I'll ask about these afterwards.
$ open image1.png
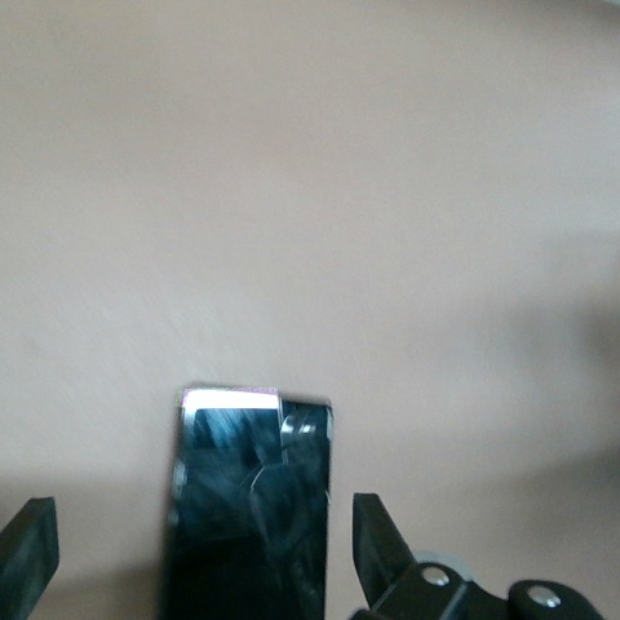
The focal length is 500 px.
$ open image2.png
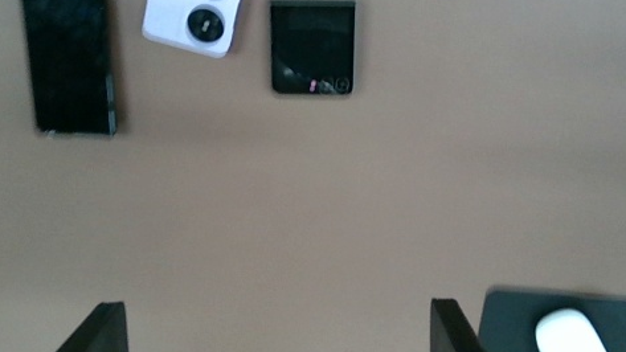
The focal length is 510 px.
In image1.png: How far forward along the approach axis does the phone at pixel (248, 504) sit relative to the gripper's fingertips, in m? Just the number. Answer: 0.056
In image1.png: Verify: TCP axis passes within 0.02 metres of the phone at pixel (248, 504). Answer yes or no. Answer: No
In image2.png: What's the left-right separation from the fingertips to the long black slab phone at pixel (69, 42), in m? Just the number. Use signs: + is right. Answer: -0.201
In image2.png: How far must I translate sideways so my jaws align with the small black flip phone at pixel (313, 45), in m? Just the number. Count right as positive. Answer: +0.009
